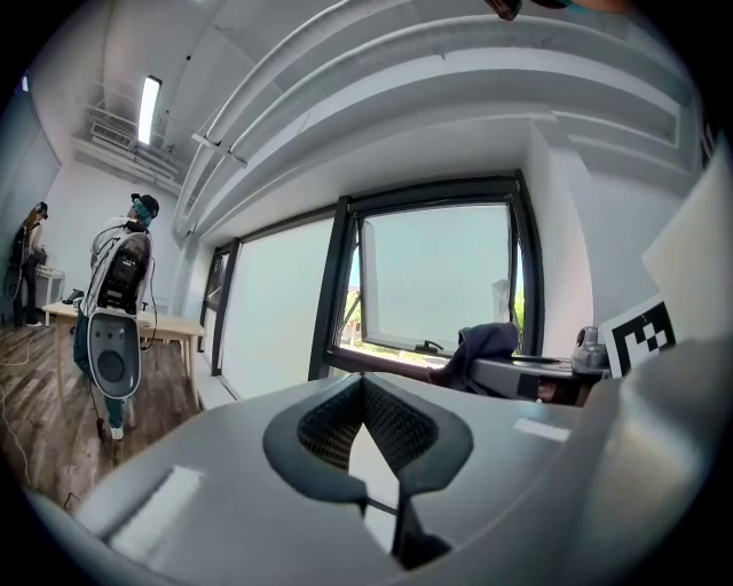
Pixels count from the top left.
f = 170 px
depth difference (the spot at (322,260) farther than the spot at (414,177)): 362 mm
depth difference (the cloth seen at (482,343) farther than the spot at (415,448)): 91 mm
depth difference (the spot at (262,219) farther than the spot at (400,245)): 341 mm
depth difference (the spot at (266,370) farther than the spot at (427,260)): 334 mm
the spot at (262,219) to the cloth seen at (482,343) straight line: 1610 mm
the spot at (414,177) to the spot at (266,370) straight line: 1616 mm
